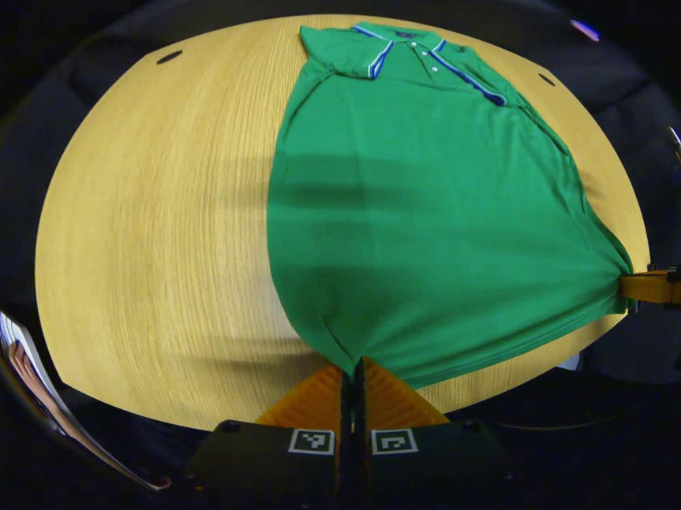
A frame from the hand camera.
Input: Less than 40 centimetres between the lens and the point at (447, 259)? Answer yes or no.
Output: Yes
Input: how far away is the point at (447, 259) from the green shirt at pixel (430, 226)
Measure in centimeters.
Output: 3 centimetres
Input: The point at (319, 300) is it farther from camera than the point at (373, 415)? Answer yes or no.
Output: Yes
Input: Can you tell how far the point at (424, 96) is from the camera, in centimeters?
Output: 21 centimetres
Input: Distance from camera to the green shirt at pixel (430, 226): does it exceed 40 centimetres? Answer yes or no.
Output: No
Input: Depth estimate for the point at (161, 139), please. Measure in centimeters.
Output: 17 centimetres
